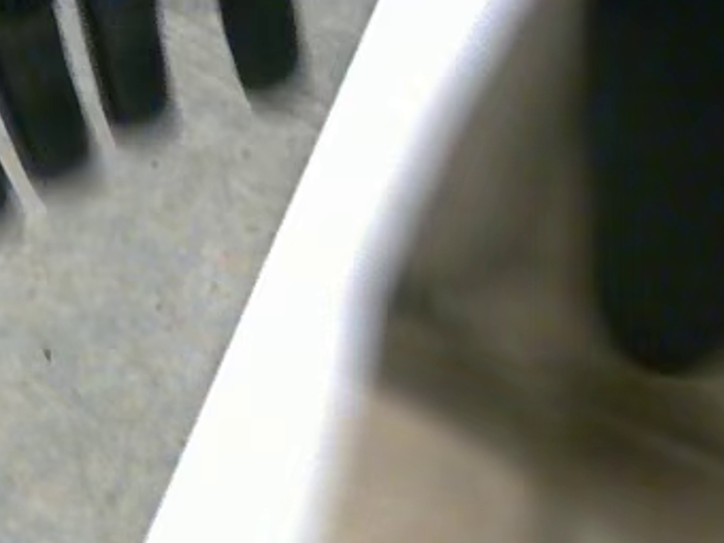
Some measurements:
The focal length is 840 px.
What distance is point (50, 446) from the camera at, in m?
0.474
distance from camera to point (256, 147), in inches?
20.7
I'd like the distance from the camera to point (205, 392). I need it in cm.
51.2
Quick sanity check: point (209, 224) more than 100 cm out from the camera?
Nope.
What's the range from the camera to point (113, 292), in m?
0.489
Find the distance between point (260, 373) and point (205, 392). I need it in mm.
69
